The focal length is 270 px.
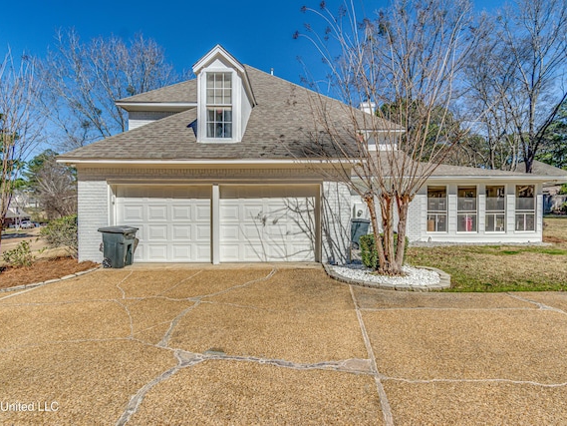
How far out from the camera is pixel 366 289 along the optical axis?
537cm

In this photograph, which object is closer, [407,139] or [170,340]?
[170,340]

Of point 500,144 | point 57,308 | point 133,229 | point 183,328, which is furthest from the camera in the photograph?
point 500,144

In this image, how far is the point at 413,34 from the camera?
595 centimetres

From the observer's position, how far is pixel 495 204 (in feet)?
36.4

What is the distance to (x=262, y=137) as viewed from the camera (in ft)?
26.2

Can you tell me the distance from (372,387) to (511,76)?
2224 cm

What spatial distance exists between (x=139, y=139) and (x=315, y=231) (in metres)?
5.63

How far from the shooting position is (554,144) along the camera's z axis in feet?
111

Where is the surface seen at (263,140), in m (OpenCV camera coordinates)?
(-0.56, -2.08, 7.83)

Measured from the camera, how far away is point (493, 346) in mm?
3142

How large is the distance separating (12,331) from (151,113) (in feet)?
30.6

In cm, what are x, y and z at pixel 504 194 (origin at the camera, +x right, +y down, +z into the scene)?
(915, -78, 1105)

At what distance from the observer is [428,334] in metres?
3.46

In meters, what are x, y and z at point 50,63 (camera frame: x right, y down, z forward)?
(-13.40, -8.60, 16.05)

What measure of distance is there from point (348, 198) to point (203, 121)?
15.1ft

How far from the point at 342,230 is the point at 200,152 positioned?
14.1 ft

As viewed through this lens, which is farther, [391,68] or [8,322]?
[391,68]

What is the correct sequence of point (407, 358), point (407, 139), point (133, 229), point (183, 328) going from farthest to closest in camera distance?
1. point (133, 229)
2. point (407, 139)
3. point (183, 328)
4. point (407, 358)

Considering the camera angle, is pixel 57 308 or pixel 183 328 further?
pixel 57 308

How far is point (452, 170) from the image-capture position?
1175cm

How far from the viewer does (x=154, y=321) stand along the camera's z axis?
13.1ft

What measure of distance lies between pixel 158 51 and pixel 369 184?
18695 millimetres
